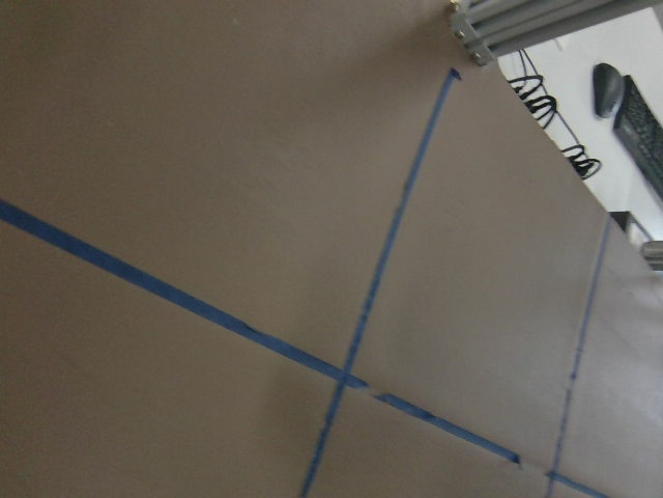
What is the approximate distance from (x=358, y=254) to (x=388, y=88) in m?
0.16

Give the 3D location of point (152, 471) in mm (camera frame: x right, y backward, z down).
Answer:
(-120, -322, 147)

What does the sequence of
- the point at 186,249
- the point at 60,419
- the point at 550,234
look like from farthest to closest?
the point at 550,234 → the point at 186,249 → the point at 60,419

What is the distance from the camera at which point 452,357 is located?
0.45 metres

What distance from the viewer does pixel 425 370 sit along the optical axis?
17.05 inches

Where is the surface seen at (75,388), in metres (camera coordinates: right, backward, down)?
(-0.163, -0.305, 0.087)

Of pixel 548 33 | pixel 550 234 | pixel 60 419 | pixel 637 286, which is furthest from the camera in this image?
pixel 637 286

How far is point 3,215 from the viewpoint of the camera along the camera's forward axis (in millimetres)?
292

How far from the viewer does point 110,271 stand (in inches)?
12.60

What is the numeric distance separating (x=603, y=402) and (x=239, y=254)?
0.46 meters

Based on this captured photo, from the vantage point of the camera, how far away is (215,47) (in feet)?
1.21

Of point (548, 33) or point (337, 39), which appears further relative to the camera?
point (548, 33)

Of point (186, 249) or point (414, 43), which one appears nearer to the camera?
point (186, 249)

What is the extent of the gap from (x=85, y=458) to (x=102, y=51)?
269 millimetres

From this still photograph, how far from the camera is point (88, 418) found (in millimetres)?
307

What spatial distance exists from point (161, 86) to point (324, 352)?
23.5 centimetres

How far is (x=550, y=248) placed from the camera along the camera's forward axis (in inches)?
20.76

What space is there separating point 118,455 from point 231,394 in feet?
0.27

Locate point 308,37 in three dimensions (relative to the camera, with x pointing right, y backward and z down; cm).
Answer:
(-2.0, -40.6, -18.0)

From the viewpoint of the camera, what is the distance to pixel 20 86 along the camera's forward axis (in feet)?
1.00

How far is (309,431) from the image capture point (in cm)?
37.6

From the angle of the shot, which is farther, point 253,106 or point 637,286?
point 637,286

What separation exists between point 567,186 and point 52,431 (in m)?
0.54
